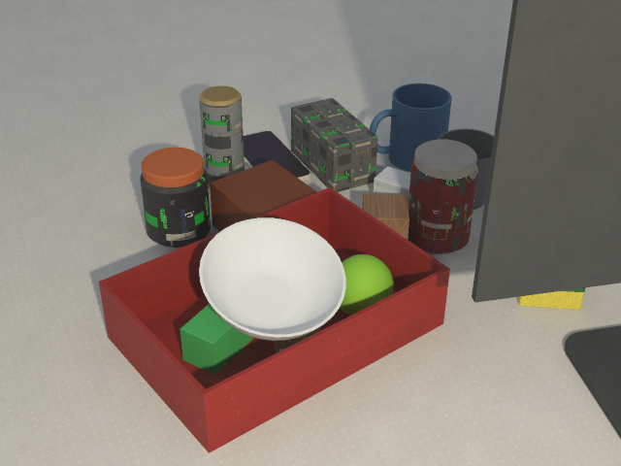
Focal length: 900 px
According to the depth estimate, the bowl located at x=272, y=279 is 94.7 cm from the camera.
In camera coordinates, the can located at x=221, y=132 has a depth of 113.5 cm.
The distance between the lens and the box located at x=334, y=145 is 115.5 cm.
